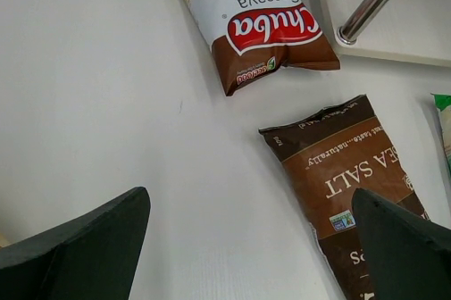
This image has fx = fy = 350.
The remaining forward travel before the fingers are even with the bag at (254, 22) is 12.0 inches.
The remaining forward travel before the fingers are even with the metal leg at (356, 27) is 12.8 inches.
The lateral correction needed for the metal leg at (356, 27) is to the right.
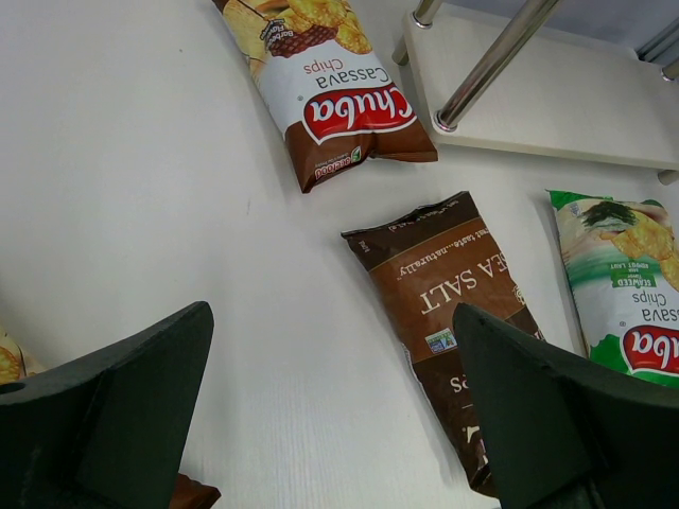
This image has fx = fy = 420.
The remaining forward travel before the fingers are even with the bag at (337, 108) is 11.9 inches.
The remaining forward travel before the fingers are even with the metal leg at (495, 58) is 12.1 inches.
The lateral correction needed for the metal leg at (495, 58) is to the right.
